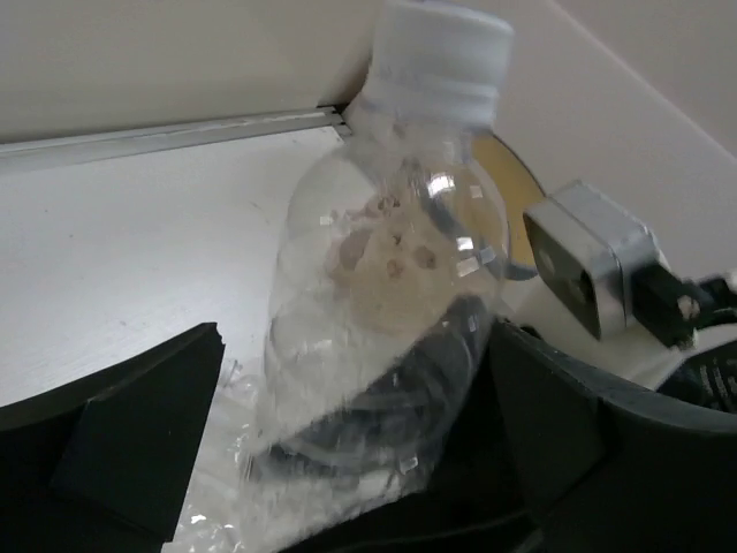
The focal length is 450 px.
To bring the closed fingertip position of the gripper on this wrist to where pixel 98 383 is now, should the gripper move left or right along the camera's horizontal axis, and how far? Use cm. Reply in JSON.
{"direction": "left", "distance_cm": 5.1}

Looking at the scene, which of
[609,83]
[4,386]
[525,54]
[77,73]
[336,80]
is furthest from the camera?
[336,80]

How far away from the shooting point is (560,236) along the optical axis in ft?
0.48

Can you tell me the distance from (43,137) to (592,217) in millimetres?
640

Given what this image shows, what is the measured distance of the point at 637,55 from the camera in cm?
60.5

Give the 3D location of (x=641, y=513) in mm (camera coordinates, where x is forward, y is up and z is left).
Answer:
(69, -35, -42)

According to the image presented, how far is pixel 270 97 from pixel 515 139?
1.387ft

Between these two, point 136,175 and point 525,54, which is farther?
point 525,54

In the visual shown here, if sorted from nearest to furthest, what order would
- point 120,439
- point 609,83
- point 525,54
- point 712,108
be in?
point 120,439
point 712,108
point 609,83
point 525,54

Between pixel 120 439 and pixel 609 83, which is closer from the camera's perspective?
pixel 120 439

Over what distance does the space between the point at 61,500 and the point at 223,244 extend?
55.6 centimetres

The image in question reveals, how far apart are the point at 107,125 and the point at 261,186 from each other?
0.22m

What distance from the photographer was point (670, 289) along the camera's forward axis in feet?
0.42

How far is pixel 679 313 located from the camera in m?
0.13

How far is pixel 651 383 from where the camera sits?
149mm

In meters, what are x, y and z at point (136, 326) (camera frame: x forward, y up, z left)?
(0.491, -0.048, 0.258)

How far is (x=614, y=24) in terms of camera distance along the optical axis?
2.052ft

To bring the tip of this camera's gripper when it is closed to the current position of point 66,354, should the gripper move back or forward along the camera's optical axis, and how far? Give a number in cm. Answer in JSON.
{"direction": "forward", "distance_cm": 29.2}

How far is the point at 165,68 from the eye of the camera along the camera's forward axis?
0.57m

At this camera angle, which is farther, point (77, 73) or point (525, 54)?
point (525, 54)

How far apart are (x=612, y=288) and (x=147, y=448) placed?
13.4 cm

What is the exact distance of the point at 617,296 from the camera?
0.14 meters

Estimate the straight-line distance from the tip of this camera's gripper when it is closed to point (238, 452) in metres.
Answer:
0.40

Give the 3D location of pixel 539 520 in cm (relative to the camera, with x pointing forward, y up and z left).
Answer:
(10.8, -5.7, -4.0)

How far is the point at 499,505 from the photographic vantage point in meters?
0.14

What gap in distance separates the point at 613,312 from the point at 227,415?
451 mm

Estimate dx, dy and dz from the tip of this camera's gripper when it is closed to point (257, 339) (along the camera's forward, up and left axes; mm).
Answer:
(415, -54, 137)
